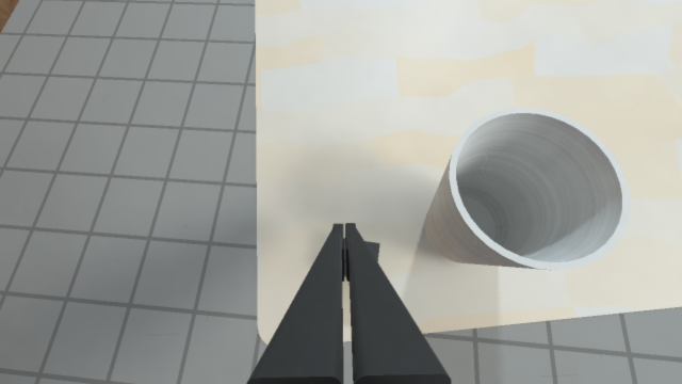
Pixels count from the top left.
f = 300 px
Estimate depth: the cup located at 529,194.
17.8 cm

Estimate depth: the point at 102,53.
28.8 cm

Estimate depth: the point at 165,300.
21.2 cm

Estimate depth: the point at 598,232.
12.8 cm

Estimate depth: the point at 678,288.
20.0 cm

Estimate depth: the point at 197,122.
25.9 cm

